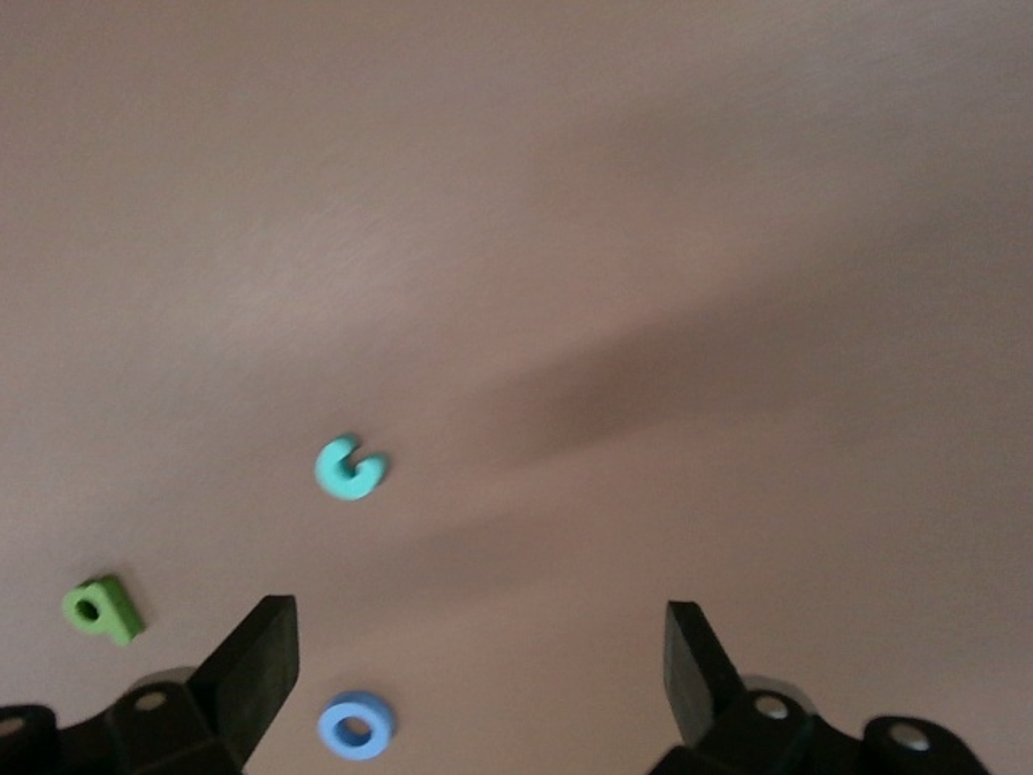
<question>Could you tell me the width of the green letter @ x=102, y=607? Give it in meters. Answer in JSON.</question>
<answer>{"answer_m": 0.026}</answer>
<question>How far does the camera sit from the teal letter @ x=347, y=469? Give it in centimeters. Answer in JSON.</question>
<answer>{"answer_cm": 26.4}</answer>
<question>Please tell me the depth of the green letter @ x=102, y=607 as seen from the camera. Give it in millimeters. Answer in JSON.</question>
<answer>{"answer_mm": 285}</answer>
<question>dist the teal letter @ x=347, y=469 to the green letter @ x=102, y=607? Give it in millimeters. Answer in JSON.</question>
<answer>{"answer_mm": 139}</answer>
